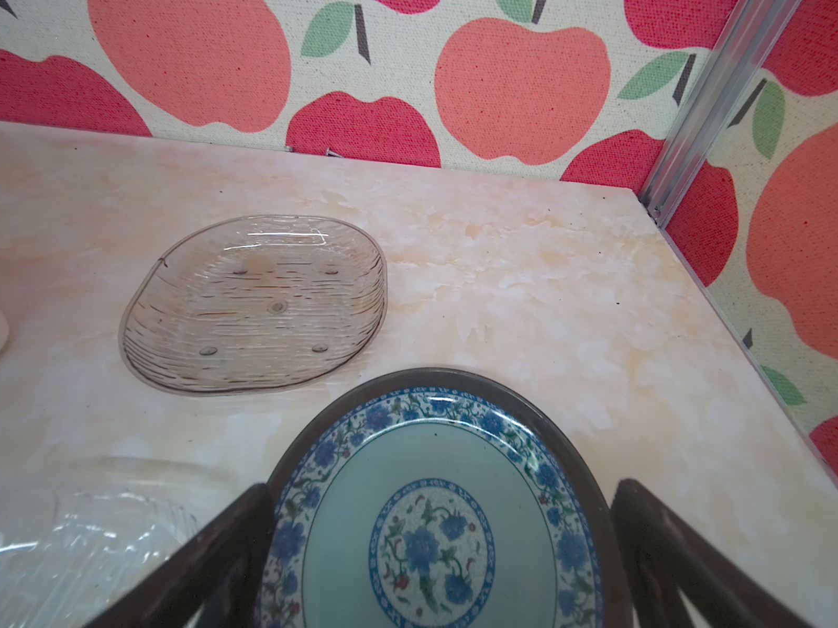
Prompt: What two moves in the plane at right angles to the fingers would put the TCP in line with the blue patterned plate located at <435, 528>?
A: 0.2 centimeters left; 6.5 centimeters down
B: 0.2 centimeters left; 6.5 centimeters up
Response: A: 0.2 centimeters left; 6.5 centimeters down

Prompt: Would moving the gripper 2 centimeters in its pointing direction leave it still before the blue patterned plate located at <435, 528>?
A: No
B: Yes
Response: B: Yes

